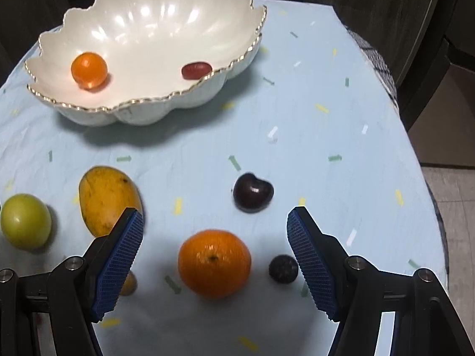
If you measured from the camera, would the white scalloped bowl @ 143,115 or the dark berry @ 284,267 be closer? The dark berry.
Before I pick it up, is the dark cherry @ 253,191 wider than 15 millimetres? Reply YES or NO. YES.
